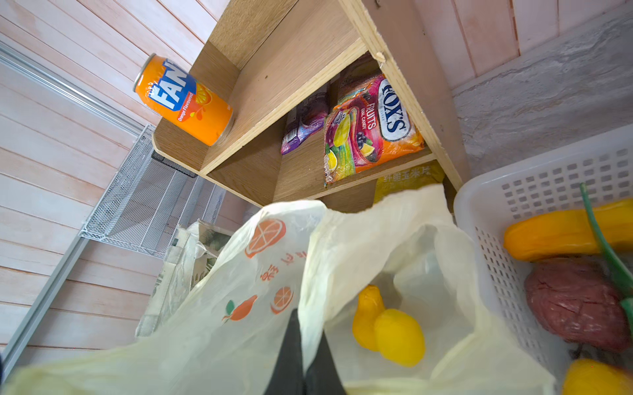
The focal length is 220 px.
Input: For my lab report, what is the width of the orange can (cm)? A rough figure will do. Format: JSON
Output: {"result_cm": 6}
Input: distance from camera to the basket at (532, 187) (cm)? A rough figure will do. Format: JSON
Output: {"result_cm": 25}
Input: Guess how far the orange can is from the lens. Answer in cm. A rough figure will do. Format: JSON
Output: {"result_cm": 27}
